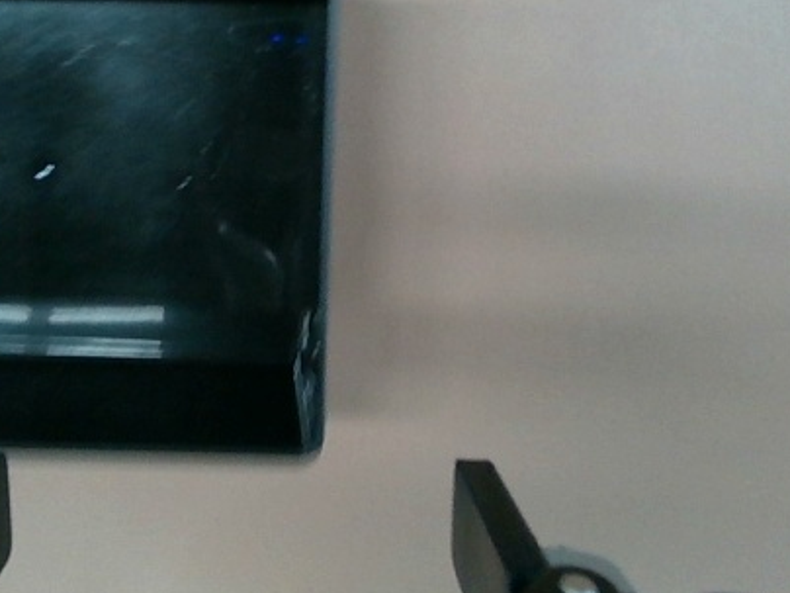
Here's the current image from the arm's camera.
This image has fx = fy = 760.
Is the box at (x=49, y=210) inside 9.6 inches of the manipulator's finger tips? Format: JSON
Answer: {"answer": false}
